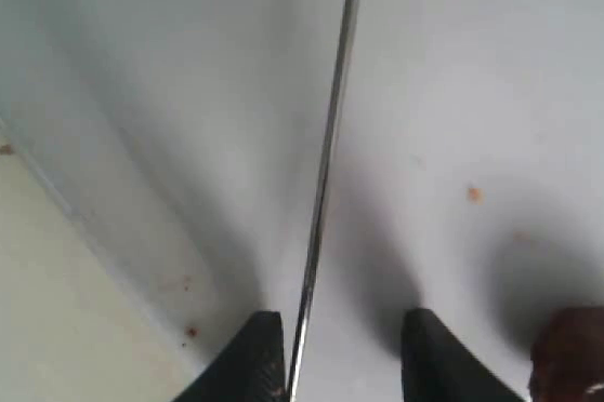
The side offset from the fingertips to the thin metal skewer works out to 0.5 cm left.
